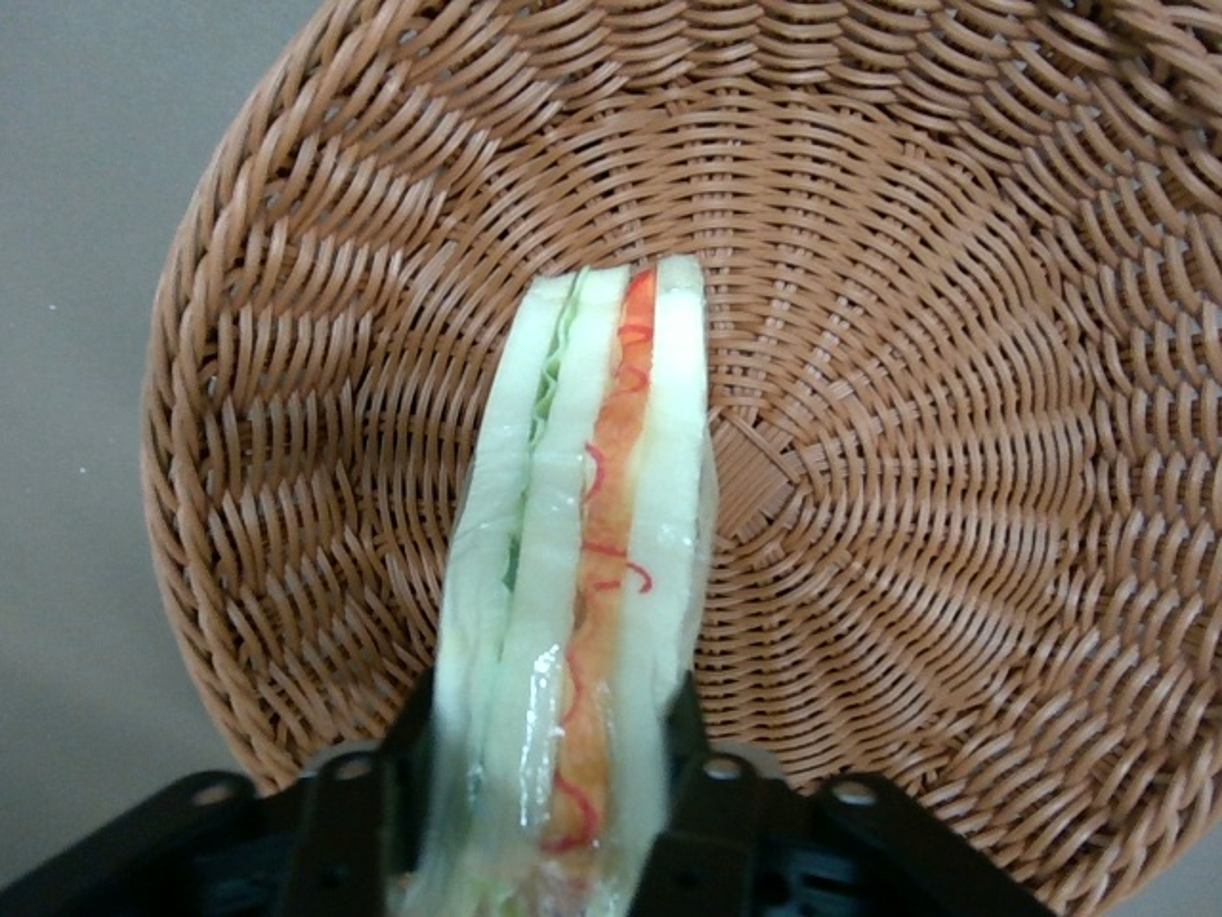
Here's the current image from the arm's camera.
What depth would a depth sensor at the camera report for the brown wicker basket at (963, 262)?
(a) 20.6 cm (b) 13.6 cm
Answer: a
